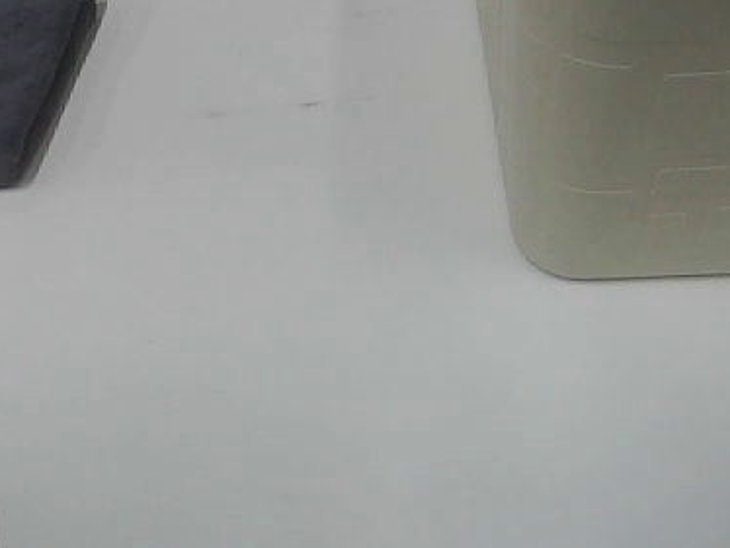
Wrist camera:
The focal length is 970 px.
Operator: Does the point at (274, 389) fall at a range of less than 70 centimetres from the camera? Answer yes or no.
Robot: Yes.
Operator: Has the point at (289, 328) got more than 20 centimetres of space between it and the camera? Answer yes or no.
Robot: Yes.
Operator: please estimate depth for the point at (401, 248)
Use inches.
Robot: 19 inches.
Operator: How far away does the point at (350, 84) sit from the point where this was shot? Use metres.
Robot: 0.56 metres.
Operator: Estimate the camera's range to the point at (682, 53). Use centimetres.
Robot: 34 centimetres.
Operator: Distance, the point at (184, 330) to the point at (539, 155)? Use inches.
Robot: 7 inches.
